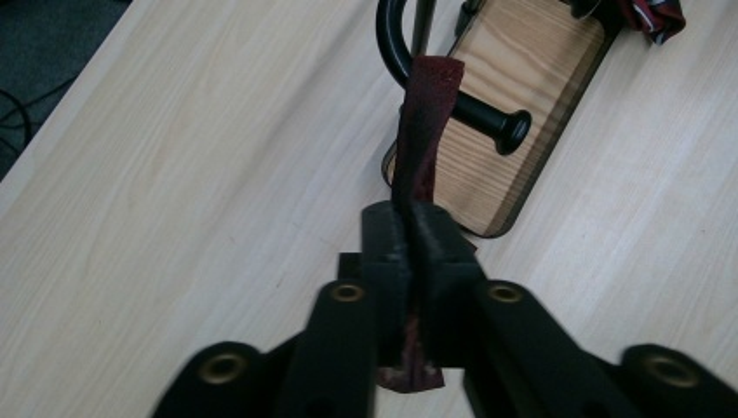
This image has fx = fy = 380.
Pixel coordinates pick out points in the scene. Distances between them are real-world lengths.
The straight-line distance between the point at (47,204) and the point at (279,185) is 20.2 cm.
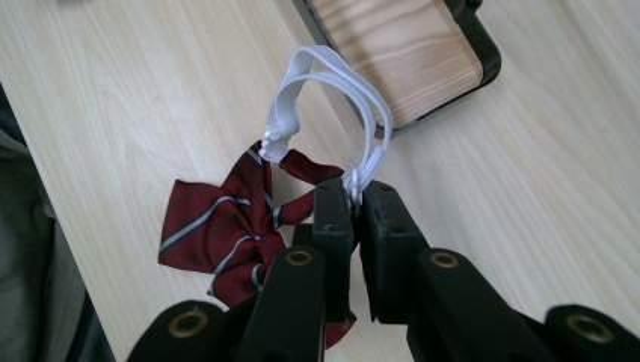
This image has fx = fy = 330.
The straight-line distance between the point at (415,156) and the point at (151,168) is 19.5 cm.
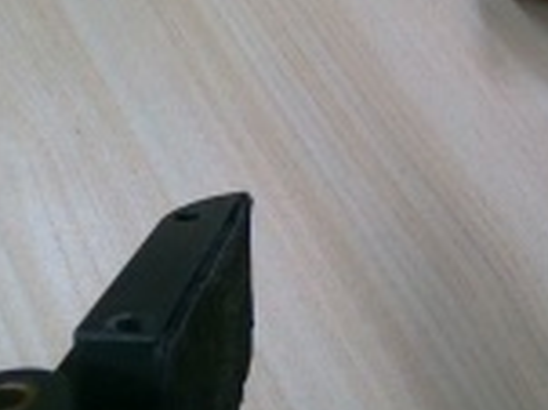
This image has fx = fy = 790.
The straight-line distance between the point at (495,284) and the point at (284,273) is 4.5 cm.
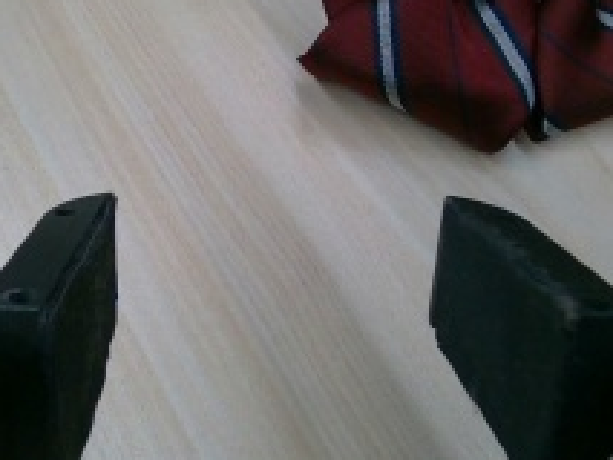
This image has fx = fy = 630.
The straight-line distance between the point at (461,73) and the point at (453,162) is 2.9 cm.
